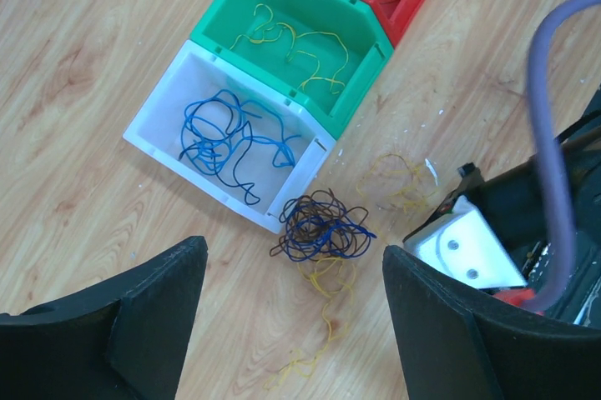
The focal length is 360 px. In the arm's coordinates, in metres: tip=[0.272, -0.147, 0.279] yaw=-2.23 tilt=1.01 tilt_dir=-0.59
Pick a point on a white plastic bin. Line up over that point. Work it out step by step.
White plastic bin: pixel (199, 74)
Going straight down, the gripper lands at: (317, 251)
Offset right in the picture ~ -0.132 m
Offset up in the picture ~ 0.190 m
Picture right, in the arm's axes = (cos(yaw), sin(yaw)) = (cos(-2.23), sin(-2.23)) = (-0.612, -0.790)
Picture up, in the arm's axes = (-sin(yaw), cos(yaw)) = (0.790, -0.612)
Move = offset right * picture right + offset up * picture up = -0.132 * (-0.612, -0.790) + 0.190 * (0.790, -0.612) = (0.231, -0.012) m
New position = tip + move = (0.272, -0.147) + (0.231, -0.012) = (0.503, -0.159) m
Distance to move = sqrt(0.231**2 + (-0.012)**2) = 0.231 m
Lined up to begin with (within 0.02 m)? 0.231 >= 0.02, so no
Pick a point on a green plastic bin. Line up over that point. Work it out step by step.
Green plastic bin: pixel (282, 64)
Going straight down, the gripper lands at: (317, 251)
Offset right in the picture ~ -0.046 m
Offset up in the picture ~ 0.221 m
Picture right, in the arm's axes = (cos(yaw), sin(yaw)) = (cos(-2.23), sin(-2.23)) = (-0.612, -0.790)
Picture up, in the arm's axes = (-sin(yaw), cos(yaw)) = (0.790, -0.612)
Move = offset right * picture right + offset up * picture up = -0.046 * (-0.612, -0.790) + 0.221 * (0.790, -0.612) = (0.203, -0.099) m
New position = tip + move = (0.272, -0.147) + (0.203, -0.099) = (0.475, -0.246) m
Distance to move = sqrt(0.203**2 + (-0.099)**2) = 0.226 m
Lined up to begin with (within 0.02 m)? 0.226 >= 0.02, so no
